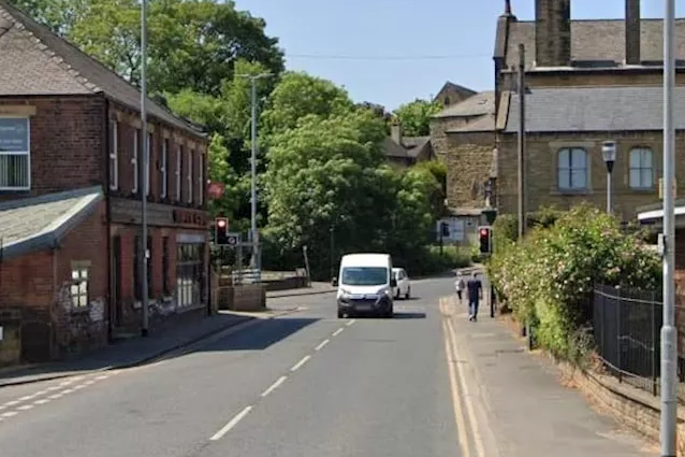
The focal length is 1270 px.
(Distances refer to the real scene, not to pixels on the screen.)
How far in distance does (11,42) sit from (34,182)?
17.6 ft

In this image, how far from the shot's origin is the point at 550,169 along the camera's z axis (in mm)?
53442

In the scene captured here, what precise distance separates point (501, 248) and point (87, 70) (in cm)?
1451

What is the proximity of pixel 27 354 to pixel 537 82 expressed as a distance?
4696 centimetres

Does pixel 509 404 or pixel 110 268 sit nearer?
pixel 509 404

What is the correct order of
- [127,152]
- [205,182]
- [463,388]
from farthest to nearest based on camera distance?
[205,182] > [127,152] > [463,388]

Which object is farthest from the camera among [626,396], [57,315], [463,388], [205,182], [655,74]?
[655,74]

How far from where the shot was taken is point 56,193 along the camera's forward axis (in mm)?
35322

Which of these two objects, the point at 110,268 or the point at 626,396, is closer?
the point at 626,396

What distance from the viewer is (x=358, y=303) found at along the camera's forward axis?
48.3 m

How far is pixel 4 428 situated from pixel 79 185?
17.1 meters

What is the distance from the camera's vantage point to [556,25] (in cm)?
7163

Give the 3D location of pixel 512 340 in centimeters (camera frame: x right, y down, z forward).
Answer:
(477, 314, 3579)

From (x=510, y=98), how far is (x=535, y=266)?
34022 mm

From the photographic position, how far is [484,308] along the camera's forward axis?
5367 centimetres

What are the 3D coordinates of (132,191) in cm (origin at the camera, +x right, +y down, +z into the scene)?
(-642, -112, 3870)

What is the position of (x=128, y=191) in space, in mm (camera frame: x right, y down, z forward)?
(-6453, -1099, 38108)

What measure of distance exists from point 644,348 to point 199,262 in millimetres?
31646

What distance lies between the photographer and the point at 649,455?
15.5m

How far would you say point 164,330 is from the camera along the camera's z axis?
3995cm

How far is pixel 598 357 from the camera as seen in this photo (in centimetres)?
2213

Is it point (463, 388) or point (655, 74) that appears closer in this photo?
point (463, 388)

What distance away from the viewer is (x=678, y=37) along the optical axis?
7353 cm
